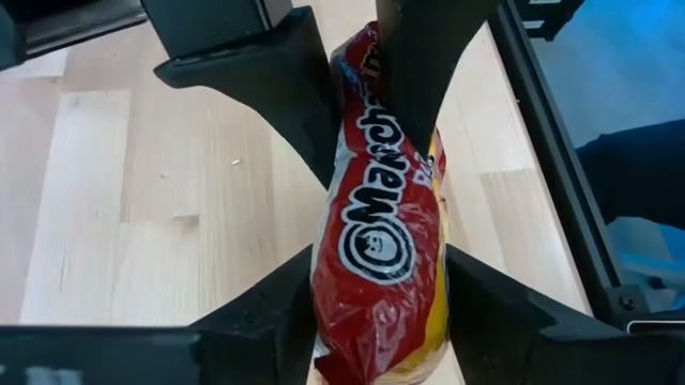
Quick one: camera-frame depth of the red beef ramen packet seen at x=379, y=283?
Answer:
roughly 68 mm
